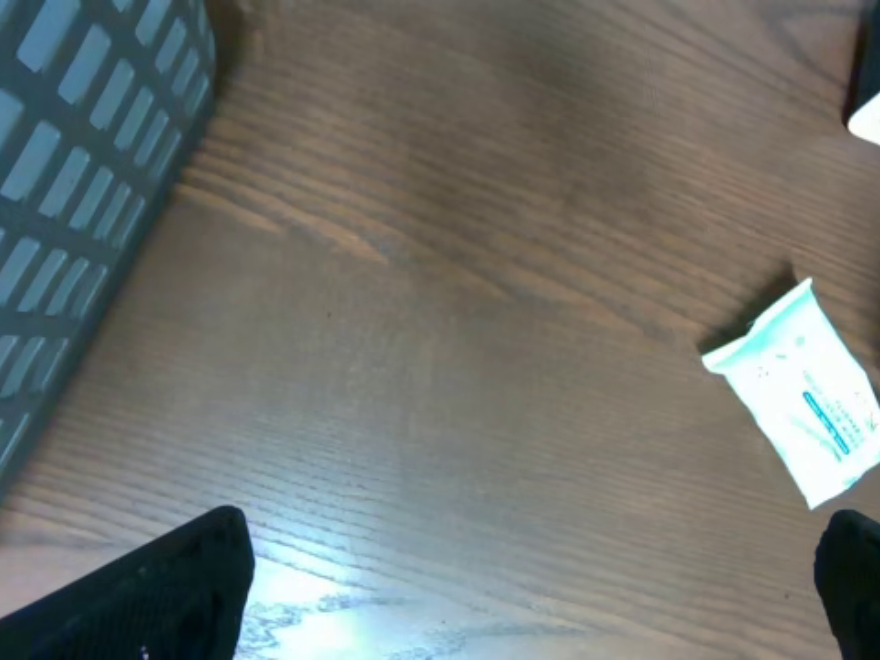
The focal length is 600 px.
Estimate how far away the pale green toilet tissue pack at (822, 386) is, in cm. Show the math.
Real size ≈ 7.7 cm
Opposite edges: (762, 431), (855, 362)
Apparent size = √((855 − 762)² + (431 − 362)²) = 116 px
Distance = focal length × real size ÷ apparent size = 600 × 7.7 ÷ 116 = 39.8 cm
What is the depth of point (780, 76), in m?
0.42
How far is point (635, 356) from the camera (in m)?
0.38
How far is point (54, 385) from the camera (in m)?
0.29
